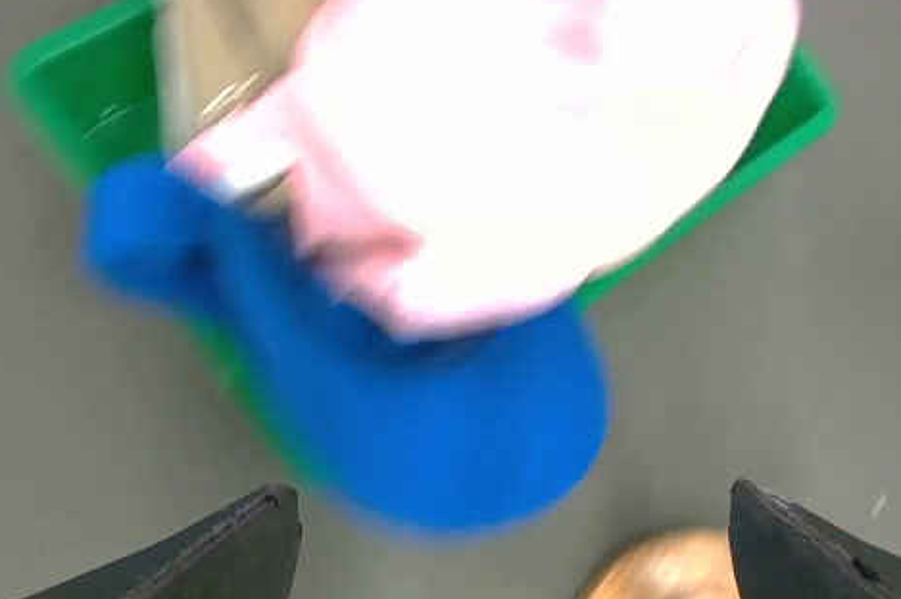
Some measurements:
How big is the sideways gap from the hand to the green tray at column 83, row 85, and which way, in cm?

left: 20.6

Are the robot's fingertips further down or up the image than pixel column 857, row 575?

up

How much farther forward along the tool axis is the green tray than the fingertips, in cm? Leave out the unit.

26.3

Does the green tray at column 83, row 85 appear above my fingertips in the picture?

yes

